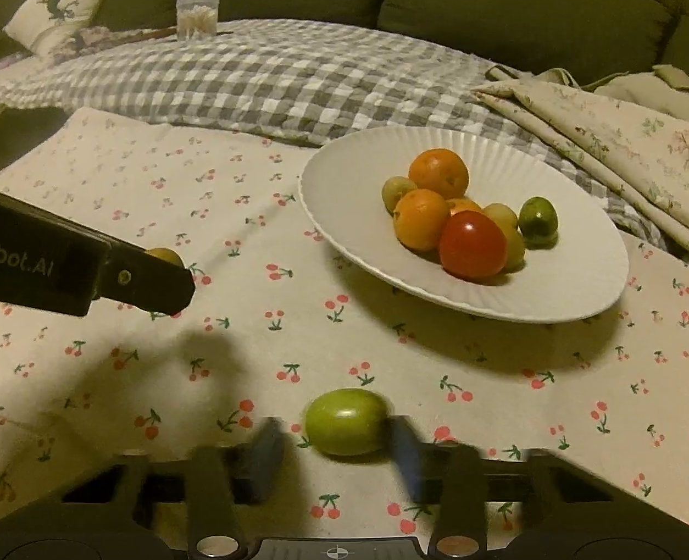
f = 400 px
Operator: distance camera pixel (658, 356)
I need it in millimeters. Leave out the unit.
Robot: 198
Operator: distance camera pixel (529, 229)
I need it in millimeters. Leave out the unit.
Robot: 247
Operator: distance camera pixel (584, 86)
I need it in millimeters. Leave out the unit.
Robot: 593
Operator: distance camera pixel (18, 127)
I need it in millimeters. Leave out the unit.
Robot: 505
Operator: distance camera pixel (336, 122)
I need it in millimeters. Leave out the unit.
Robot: 350
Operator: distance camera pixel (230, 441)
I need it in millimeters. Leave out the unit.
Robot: 156
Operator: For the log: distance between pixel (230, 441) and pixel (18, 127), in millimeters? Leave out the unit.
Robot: 706
